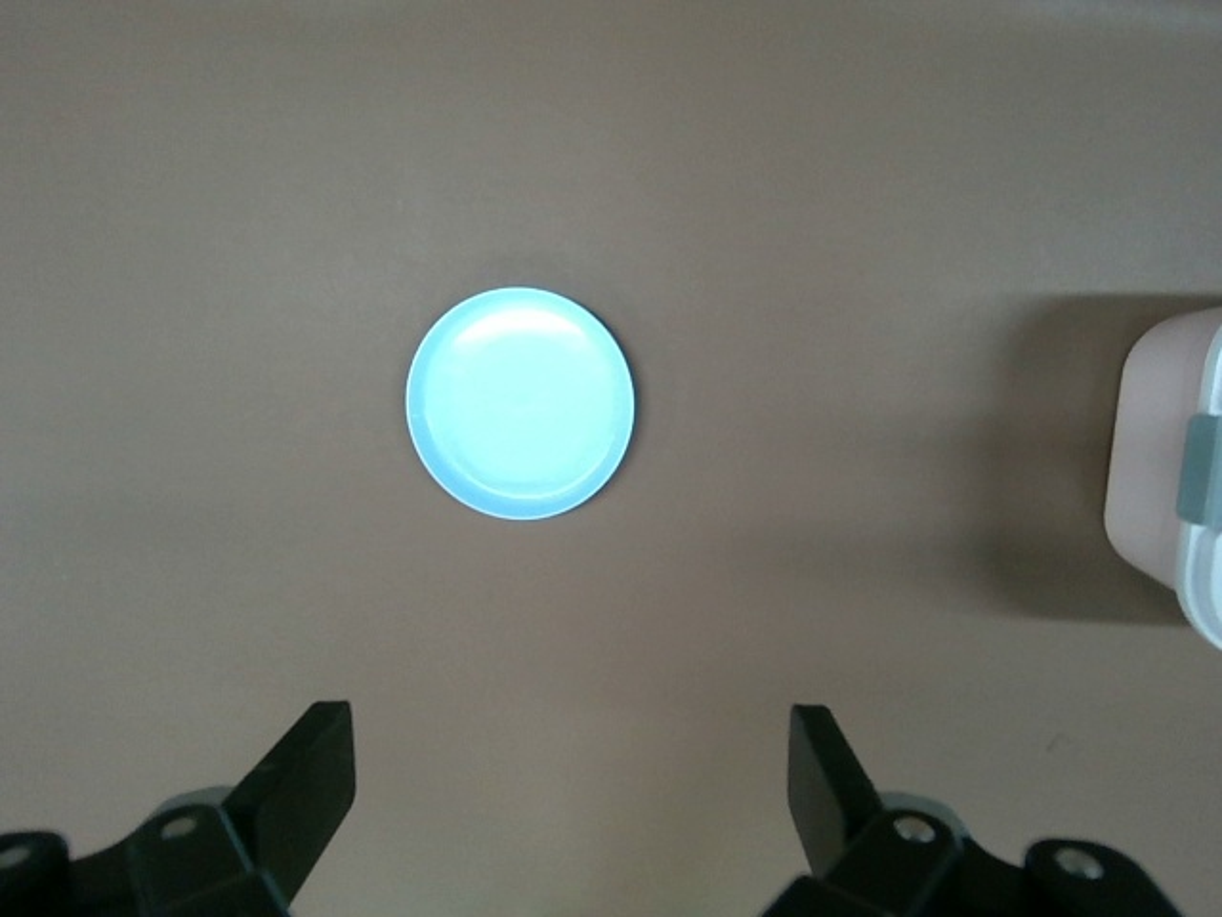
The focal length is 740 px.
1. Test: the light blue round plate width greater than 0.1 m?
Yes.
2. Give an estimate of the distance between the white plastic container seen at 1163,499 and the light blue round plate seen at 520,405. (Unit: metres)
Straight line: 0.461 m.
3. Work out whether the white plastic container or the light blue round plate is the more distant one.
The light blue round plate sits farther back.
